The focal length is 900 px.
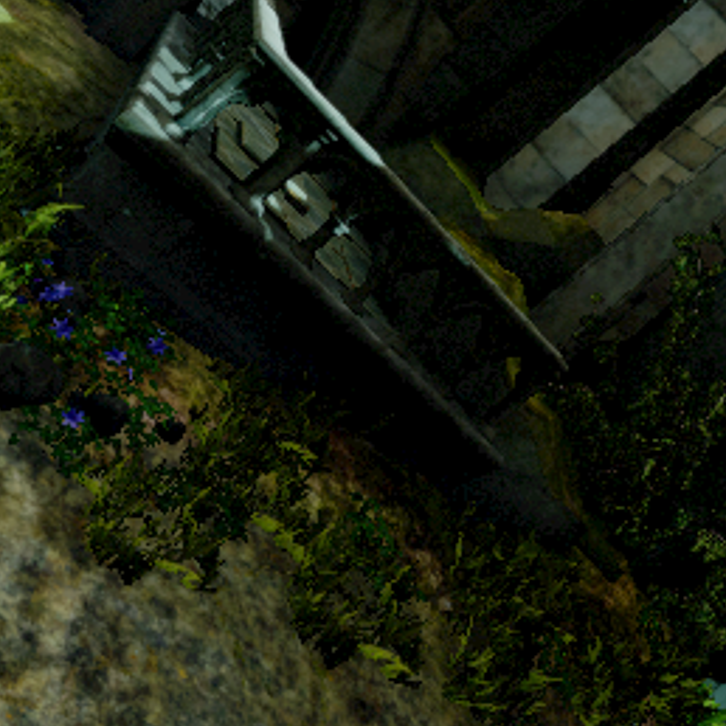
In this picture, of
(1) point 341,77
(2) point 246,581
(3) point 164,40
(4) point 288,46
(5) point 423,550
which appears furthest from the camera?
(4) point 288,46

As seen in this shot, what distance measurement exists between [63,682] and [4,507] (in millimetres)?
852

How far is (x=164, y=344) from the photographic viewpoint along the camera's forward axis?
20.7 feet

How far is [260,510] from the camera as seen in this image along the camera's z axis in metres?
6.13

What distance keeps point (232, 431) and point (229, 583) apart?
100cm

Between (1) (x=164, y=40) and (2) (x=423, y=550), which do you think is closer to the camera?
(2) (x=423, y=550)

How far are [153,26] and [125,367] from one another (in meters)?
4.96

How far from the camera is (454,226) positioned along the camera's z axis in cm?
917

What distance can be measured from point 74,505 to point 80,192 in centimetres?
230

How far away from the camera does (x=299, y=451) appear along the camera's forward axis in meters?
6.79

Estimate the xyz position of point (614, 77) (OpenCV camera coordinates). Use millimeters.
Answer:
(2989, -3413, 10087)

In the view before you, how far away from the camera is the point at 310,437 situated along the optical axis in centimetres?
706

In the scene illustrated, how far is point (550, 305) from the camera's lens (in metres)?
9.21

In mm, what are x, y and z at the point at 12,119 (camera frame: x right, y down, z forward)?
(-2421, -1787, 6857)

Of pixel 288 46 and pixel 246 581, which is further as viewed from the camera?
pixel 288 46

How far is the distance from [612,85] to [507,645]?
20.9 feet

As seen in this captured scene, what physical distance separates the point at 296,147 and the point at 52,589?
10.5 ft

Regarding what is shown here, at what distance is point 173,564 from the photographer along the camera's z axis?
519cm

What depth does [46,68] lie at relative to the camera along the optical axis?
7.71 meters

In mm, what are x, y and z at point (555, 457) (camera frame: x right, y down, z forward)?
(1799, 834, 8403)

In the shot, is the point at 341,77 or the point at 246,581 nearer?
the point at 246,581

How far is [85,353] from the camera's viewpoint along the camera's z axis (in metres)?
5.90

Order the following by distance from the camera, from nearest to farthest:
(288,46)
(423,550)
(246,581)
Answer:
(246,581), (423,550), (288,46)
